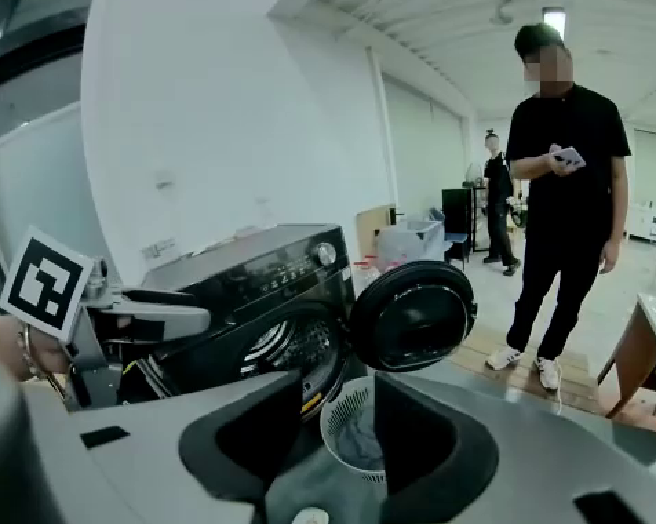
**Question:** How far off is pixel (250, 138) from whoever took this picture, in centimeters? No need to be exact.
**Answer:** 114 centimeters

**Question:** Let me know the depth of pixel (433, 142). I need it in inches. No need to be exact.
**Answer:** 114 inches

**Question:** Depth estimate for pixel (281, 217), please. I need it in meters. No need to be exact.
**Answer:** 1.38 meters

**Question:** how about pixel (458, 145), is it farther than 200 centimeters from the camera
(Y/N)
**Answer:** Y

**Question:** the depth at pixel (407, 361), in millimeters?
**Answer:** 652 millimeters

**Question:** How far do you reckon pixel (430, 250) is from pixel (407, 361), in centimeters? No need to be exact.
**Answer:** 133 centimeters

